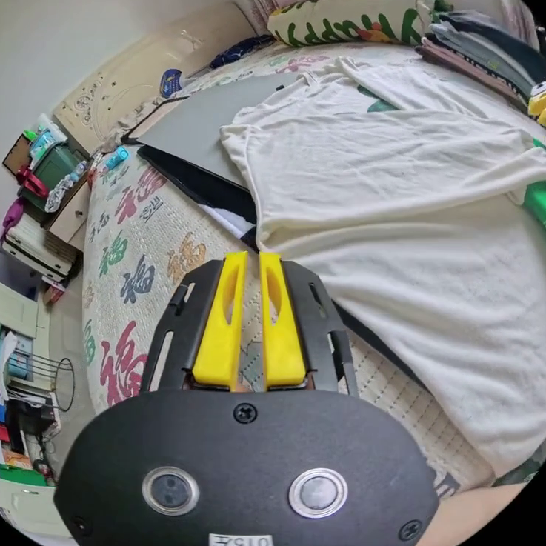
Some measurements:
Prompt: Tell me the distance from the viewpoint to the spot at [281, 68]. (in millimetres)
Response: Approximately 735 mm.

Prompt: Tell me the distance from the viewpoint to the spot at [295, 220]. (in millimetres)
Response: Approximately 280 mm.

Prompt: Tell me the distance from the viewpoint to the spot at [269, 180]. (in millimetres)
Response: Approximately 352 mm.

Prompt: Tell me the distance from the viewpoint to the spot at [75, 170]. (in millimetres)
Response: Approximately 1307 mm.

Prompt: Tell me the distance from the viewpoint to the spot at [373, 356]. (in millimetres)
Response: Approximately 209 mm.

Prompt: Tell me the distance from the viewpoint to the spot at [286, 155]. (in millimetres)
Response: Approximately 369 mm.

